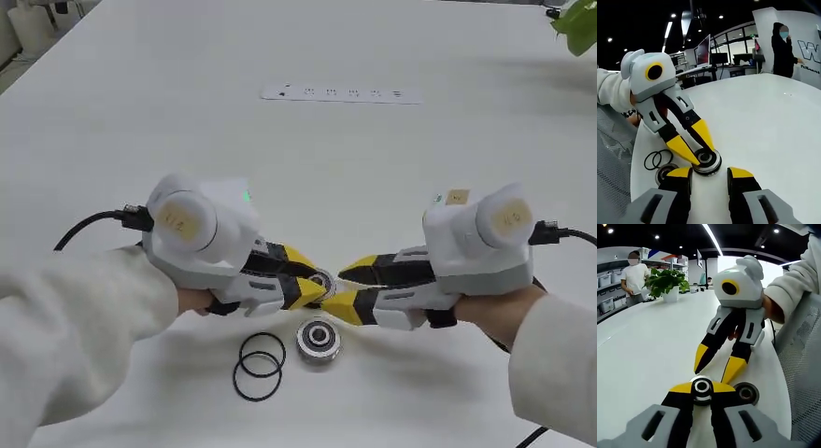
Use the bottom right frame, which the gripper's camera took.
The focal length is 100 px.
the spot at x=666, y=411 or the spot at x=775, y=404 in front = The spot at x=666, y=411.
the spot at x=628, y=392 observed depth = 0.106 m.
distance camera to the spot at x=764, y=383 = 0.136 m.
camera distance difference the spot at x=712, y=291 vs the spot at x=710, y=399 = 1.241 m.
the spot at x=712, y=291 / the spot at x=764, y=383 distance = 1.416 m.
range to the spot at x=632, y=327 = 0.329 m.
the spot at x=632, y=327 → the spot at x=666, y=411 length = 0.418 m.
